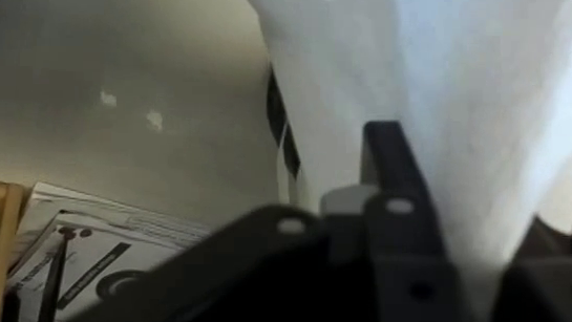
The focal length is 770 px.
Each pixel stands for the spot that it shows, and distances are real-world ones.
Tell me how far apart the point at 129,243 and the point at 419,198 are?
34.5 cm

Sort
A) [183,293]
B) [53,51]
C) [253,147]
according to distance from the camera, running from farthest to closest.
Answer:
[253,147]
[53,51]
[183,293]

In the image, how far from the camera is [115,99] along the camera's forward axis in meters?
0.386

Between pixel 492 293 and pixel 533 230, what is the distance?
0.058 feet

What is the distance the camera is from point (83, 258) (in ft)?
1.507

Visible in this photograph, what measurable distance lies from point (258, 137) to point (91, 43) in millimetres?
108

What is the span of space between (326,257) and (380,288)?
0.024 m

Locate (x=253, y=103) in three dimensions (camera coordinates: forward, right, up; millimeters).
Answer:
(401, -17, 30)

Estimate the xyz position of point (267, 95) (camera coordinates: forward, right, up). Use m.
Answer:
(0.399, -0.010, 0.034)

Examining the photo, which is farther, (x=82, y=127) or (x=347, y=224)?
(x=82, y=127)

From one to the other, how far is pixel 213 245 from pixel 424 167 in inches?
1.89

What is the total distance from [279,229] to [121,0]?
249mm

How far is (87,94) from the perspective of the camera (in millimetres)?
381

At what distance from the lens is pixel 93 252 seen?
457 mm

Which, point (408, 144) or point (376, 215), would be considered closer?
point (376, 215)

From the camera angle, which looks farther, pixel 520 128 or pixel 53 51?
pixel 53 51

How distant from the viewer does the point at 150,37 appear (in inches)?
14.15

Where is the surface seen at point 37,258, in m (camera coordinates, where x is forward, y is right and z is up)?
(0.437, -0.141, -0.055)

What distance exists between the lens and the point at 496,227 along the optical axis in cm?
12.4

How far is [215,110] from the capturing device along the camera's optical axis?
40.1 centimetres

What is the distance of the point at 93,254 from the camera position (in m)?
0.460

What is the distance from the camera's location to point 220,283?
0.106 metres

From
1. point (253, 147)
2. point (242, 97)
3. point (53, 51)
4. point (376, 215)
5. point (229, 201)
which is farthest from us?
point (229, 201)
